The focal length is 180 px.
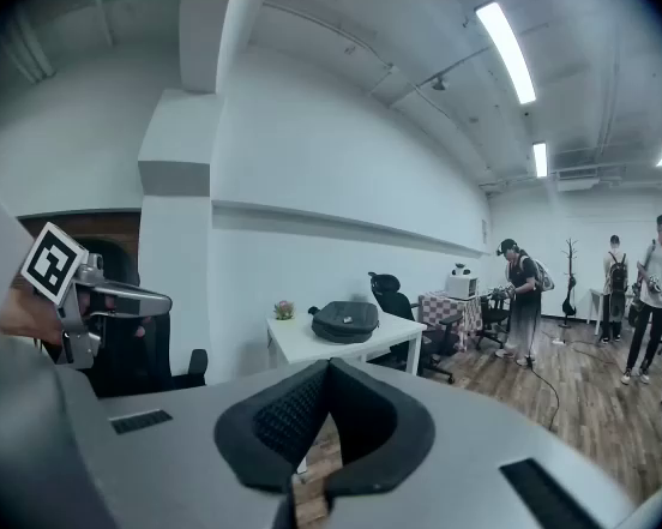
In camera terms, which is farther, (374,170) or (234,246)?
(374,170)

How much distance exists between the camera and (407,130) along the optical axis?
1974 millimetres

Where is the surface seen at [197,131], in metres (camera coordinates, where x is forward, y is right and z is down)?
(0.735, -0.736, -0.740)

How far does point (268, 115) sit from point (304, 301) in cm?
148.7

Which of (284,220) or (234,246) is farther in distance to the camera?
(284,220)

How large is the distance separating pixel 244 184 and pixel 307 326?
0.971 m

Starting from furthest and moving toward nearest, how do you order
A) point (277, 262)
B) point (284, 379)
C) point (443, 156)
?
point (443, 156) > point (277, 262) > point (284, 379)

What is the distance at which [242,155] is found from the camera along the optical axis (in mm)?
1051

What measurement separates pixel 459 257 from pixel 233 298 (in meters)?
3.560

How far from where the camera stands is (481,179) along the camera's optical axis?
3183 mm

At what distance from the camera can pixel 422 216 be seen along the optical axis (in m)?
2.022

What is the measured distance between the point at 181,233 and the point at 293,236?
76.3 centimetres

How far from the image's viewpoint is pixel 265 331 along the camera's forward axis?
4.107ft

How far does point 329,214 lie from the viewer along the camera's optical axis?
136.8 centimetres

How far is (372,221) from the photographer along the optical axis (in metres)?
1.590

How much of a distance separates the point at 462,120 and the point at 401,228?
2184 millimetres

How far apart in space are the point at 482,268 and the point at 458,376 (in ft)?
11.218

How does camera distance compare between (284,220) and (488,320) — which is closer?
(284,220)

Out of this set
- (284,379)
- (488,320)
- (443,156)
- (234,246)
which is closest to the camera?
(284,379)

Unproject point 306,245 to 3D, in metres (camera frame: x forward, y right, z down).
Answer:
(1.434, -0.197, -0.154)

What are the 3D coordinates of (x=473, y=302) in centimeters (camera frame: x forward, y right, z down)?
(179.0, 168.3, 44.6)

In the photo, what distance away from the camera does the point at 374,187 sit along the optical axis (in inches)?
64.02

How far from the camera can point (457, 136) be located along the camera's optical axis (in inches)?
85.82
